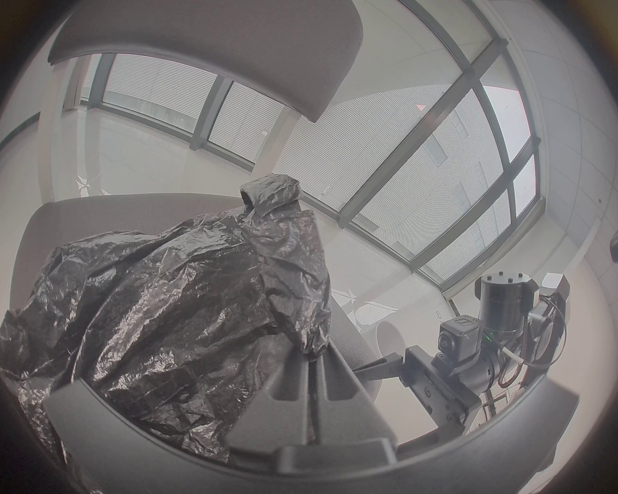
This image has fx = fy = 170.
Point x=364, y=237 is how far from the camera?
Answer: ~5.6 feet.
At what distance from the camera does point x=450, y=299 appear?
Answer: ~8.3 feet.
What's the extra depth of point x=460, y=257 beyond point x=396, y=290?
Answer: ~2.5 feet.
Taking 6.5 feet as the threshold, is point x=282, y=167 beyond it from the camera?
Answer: No.
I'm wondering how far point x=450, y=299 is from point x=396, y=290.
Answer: ~7.6 feet.
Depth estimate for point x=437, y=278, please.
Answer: ~8.3 feet.
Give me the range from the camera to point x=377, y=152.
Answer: ~4.1 feet.
